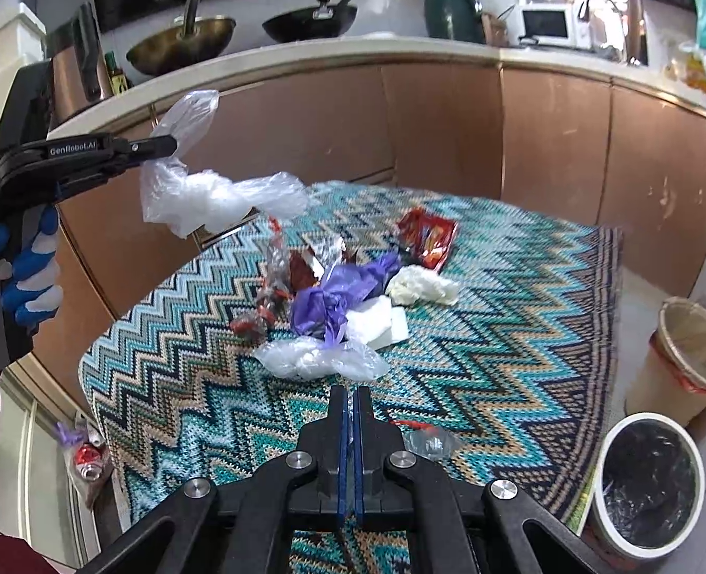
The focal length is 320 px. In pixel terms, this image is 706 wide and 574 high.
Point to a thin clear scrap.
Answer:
(429, 442)

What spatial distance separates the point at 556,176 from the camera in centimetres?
101.1

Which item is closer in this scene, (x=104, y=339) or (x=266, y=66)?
(x=104, y=339)

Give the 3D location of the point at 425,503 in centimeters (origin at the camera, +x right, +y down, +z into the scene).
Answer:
(1.6, 4.8, 5.9)

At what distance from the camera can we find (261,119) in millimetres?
627

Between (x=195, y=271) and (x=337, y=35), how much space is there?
92.0 cm

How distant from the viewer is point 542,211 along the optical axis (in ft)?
3.755

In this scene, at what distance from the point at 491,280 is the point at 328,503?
0.336 metres

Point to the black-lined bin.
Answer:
(650, 484)

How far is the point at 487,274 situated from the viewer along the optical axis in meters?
0.359

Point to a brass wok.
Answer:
(182, 43)

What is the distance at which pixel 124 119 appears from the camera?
453 mm

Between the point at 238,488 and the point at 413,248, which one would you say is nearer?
the point at 238,488

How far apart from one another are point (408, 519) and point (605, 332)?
30.2 centimetres

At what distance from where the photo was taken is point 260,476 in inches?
2.67

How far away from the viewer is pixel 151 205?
8.94 inches

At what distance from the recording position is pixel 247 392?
0.902ft

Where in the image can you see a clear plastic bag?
[221,197]

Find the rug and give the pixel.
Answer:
(526,321)

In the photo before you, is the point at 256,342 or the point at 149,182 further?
the point at 256,342

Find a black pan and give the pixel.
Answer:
(311, 22)

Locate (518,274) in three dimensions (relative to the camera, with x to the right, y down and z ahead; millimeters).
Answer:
(196, -17, 350)

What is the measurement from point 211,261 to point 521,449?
0.488 metres
